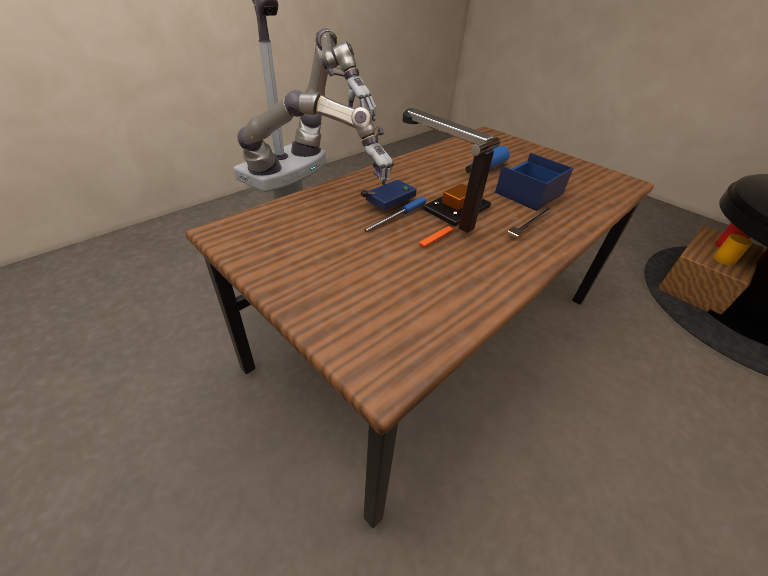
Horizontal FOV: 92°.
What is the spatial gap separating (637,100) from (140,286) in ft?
14.524

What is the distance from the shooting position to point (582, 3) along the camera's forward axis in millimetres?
3467

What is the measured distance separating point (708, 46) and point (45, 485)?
16.583 ft

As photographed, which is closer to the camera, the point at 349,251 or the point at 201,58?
the point at 349,251

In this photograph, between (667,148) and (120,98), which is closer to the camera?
(120,98)

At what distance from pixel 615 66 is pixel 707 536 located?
376.2 centimetres

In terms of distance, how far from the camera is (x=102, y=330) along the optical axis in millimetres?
2101

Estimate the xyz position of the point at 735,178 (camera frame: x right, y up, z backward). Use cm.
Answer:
(304.6, 94.9, -324.1)

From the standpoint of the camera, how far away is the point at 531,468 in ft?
5.442

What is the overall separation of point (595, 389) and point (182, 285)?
8.277 ft

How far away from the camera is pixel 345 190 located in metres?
1.706

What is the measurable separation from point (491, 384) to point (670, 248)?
221.7 cm

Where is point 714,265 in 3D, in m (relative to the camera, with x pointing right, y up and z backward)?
(2.111, 0.144, -2.388)

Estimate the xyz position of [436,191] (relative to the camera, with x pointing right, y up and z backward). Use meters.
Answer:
(0.246, 0.451, -1.749)

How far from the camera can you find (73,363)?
193.0cm

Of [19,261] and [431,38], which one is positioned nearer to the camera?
[19,261]

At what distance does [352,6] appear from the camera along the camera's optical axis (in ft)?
10.614

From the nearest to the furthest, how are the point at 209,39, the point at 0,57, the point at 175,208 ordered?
the point at 0,57 → the point at 209,39 → the point at 175,208

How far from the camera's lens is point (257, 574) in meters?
1.325

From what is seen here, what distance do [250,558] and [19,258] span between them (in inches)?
100.07

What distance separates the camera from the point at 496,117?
4538 mm

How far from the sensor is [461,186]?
1.607 metres

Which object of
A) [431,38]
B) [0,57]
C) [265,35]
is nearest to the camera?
[265,35]
